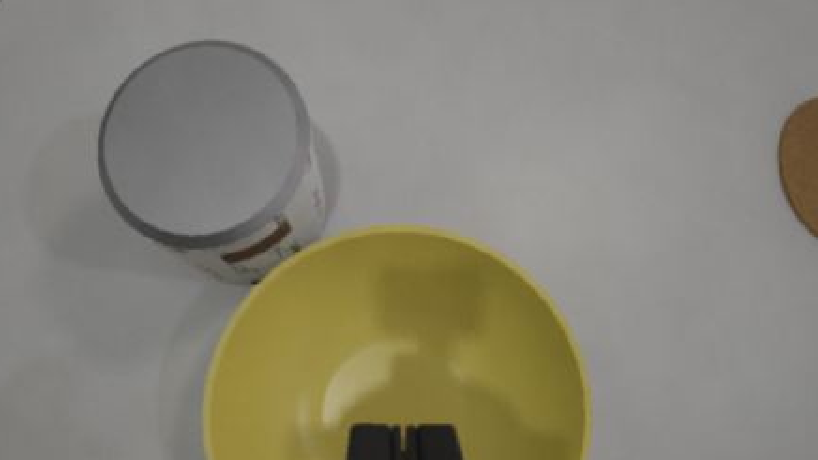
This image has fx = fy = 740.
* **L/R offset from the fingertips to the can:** Left by 5.4 centimetres
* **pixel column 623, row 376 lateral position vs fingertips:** Right by 11.9 centimetres
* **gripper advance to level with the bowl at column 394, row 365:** 16.7 centimetres
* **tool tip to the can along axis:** 12.8 centimetres
